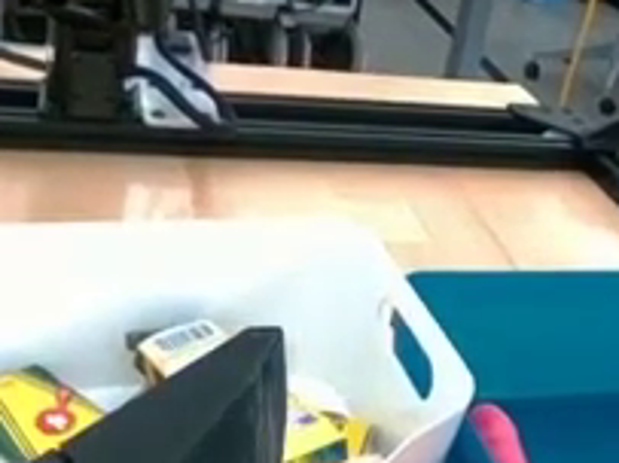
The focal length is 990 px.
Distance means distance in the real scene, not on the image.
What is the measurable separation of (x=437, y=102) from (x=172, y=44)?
226mm

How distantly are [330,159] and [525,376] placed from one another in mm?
264

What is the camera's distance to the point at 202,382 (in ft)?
0.297

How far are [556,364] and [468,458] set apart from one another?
0.145m

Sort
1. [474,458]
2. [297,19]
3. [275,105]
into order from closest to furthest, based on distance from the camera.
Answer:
[474,458]
[275,105]
[297,19]

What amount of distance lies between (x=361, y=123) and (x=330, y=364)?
32.9 cm

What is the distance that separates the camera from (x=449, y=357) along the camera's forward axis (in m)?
0.357

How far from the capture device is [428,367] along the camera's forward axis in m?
0.383

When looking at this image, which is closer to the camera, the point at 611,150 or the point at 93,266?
the point at 93,266

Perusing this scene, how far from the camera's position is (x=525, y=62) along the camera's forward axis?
3.344m

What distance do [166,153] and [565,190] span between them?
0.926 feet

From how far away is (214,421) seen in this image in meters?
0.082

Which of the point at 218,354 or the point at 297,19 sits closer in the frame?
the point at 218,354

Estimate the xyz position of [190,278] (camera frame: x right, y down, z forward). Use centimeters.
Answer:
(-4.8, 1.9, 42.0)

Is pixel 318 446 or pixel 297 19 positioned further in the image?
pixel 297 19

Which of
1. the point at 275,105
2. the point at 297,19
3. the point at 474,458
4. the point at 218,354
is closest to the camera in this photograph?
the point at 218,354

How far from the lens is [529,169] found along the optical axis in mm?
724

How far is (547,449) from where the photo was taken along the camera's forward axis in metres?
0.441

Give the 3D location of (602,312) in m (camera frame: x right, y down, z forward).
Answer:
(0.140, 0.039, 0.462)

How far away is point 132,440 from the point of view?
7.8 centimetres

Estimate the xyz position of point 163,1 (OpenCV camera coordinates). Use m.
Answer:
(-0.089, -0.143, 0.622)

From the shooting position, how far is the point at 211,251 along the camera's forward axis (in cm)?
41.8
